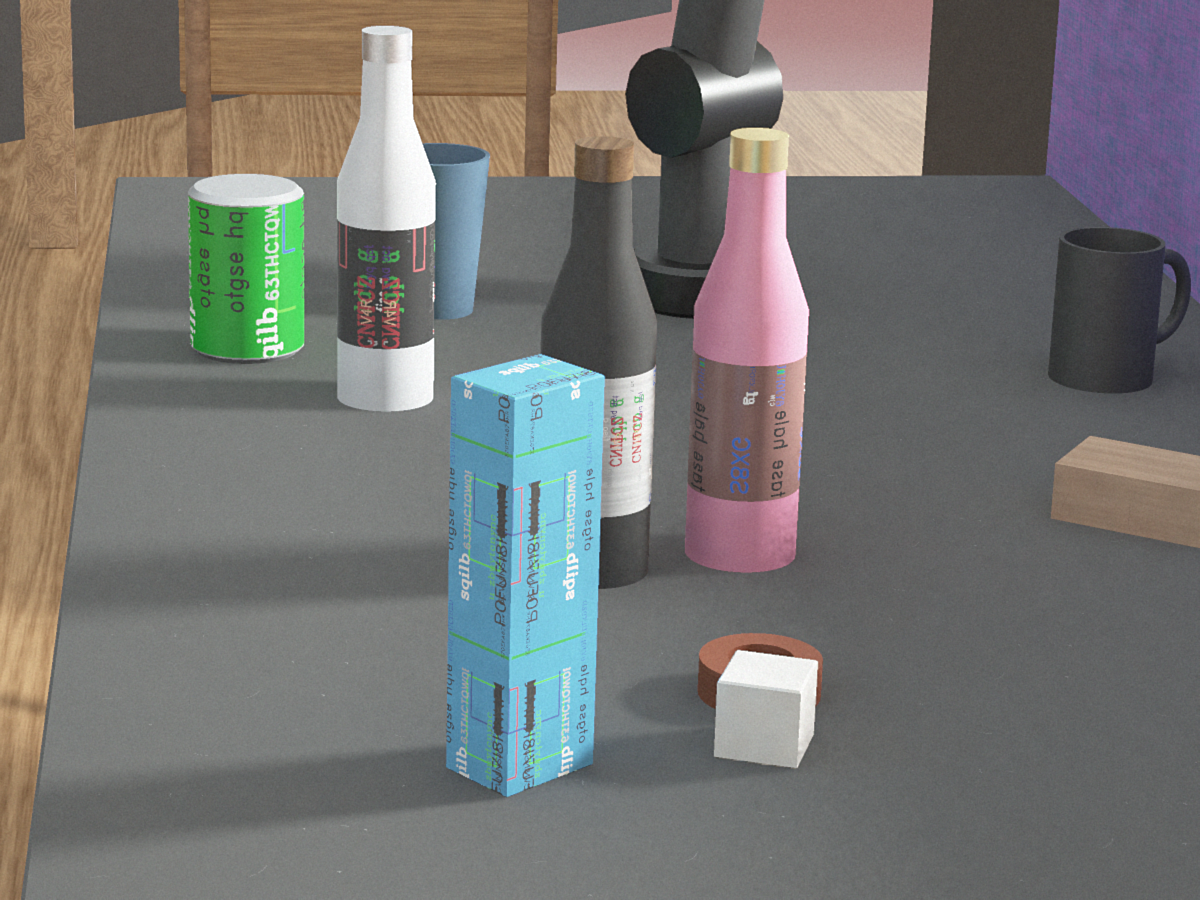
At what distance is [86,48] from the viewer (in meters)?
5.779

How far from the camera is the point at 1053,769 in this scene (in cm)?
130.7

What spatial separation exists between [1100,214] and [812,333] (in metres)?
0.431

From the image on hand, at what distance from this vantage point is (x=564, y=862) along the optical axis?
3.957 ft

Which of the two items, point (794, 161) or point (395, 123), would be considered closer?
point (395, 123)

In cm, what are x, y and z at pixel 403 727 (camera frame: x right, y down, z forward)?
(-9.1, 12.8, 133.0)

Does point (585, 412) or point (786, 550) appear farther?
point (786, 550)

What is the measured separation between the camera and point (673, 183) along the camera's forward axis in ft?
6.505

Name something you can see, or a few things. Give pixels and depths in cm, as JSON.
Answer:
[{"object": "bottle", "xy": [748, 374], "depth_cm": 149.5}]

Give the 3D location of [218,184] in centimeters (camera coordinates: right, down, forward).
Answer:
(-24.6, -17.1, 185.6)

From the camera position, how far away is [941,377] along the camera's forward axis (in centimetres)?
187.4

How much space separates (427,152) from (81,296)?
9.056 feet

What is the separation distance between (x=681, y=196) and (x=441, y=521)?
467mm

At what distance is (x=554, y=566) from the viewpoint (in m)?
1.246

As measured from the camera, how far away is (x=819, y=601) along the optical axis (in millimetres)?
1495

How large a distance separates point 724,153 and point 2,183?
3599 mm

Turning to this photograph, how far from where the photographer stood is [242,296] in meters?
1.840

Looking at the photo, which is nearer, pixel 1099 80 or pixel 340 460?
pixel 340 460
